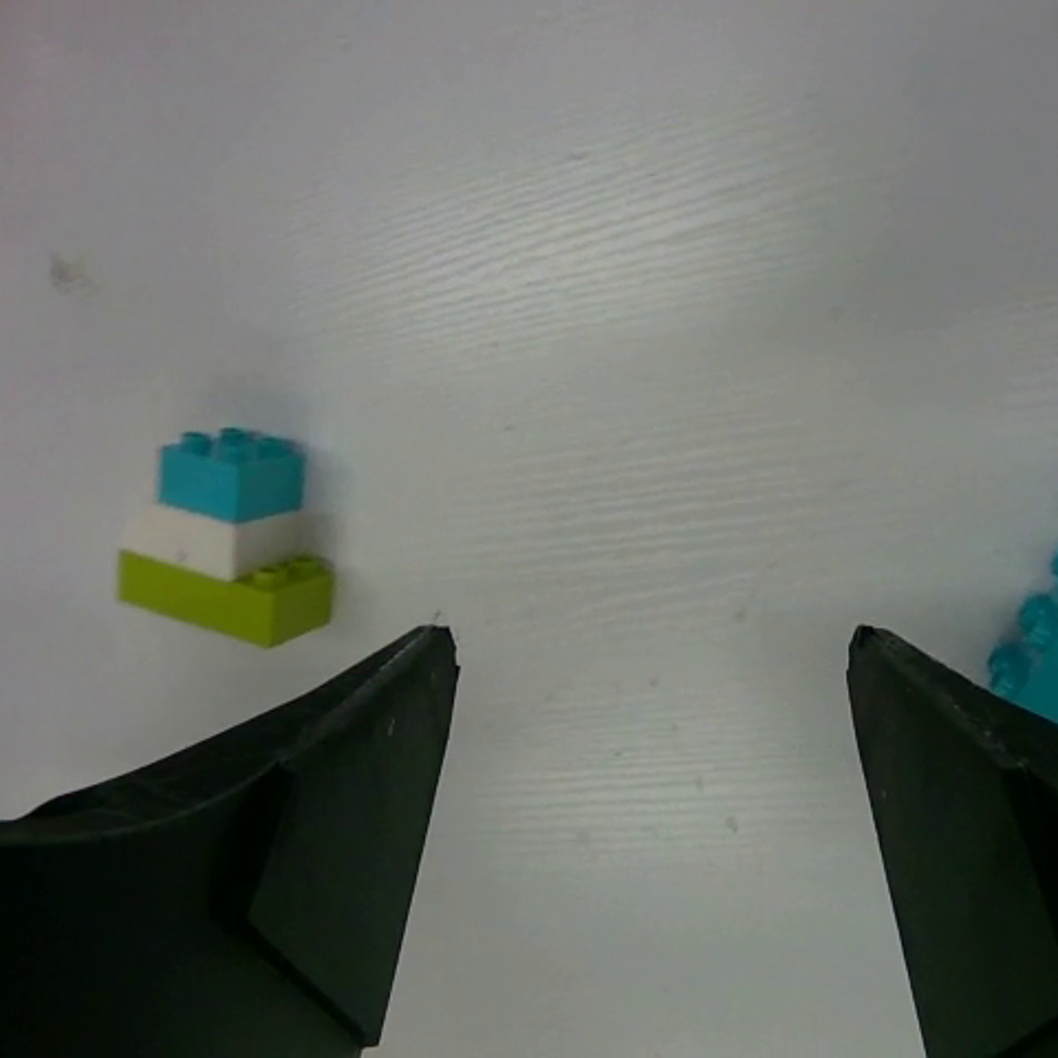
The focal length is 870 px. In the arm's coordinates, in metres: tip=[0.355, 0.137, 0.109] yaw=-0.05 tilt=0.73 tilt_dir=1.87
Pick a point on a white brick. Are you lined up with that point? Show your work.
White brick: pixel (206, 545)
Where the gripper would land if it went straight down: (763, 534)
Error right in the picture ≈ -0.173 m
Error up in the picture ≈ -0.007 m
Picture right, in the arm's axes = (cos(yaw), sin(yaw)) = (cos(-0.05), sin(-0.05)) = (0.999, -0.050)
Picture up, in the arm's axes = (-sin(yaw), cos(yaw)) = (0.050, 0.999)
Move = error right × picture right + error up × picture up = -0.173 × (0.999, -0.050) + (-0.007) × (0.050, 0.999) = (-0.173, 0.002) m
New position = tip + move = (0.355, 0.137) + (-0.173, 0.002) = (0.182, 0.139) m
Distance to move = √((-0.173)² + 0.002²) = 0.173 m
Lined up (within 0.02 m)? 0.173 ≥ 0.02, so no
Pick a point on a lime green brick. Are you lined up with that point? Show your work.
Lime green brick: pixel (265, 607)
Where the gripper would land if it went straight down: (763, 534)
Error right in the picture ≈ -0.152 m
Error up in the picture ≈ -0.026 m
Picture right, in the arm's axes = (cos(yaw), sin(yaw)) = (cos(-0.05), sin(-0.05)) = (0.999, -0.050)
Picture up, in the arm's axes = (-sin(yaw), cos(yaw)) = (0.050, 0.999)
Move = error right × picture right + error up × picture up = -0.152 × (0.999, -0.050) + (-0.026) × (0.050, 0.999) = (-0.153, -0.018) m
New position = tip + move = (0.355, 0.137) + (-0.153, -0.018) = (0.202, 0.119) m
Distance to move = √((-0.153)² + (-0.018)²) = 0.154 m
Lined up (within 0.02 m)? 0.154 ≥ 0.02, so no
